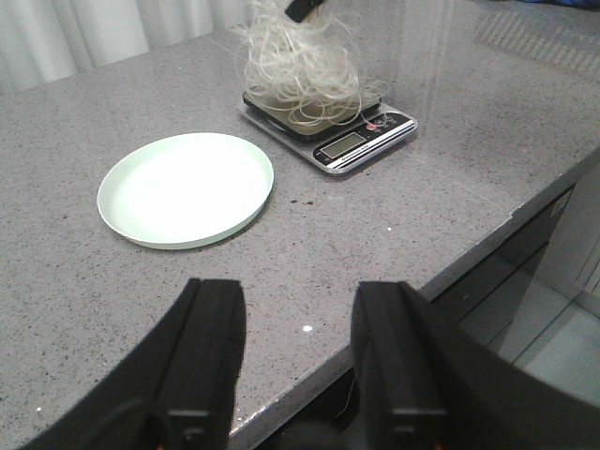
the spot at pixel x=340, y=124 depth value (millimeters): 541
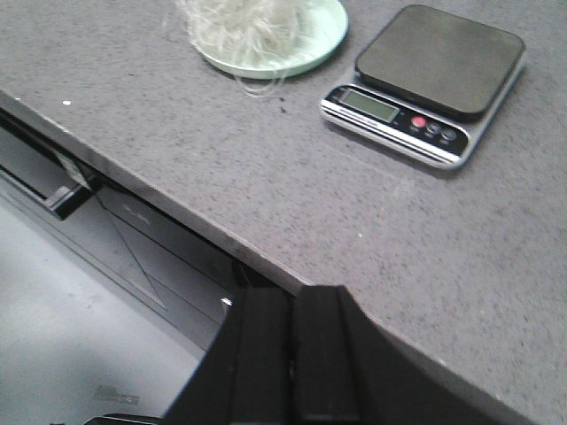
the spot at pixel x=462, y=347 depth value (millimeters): 309
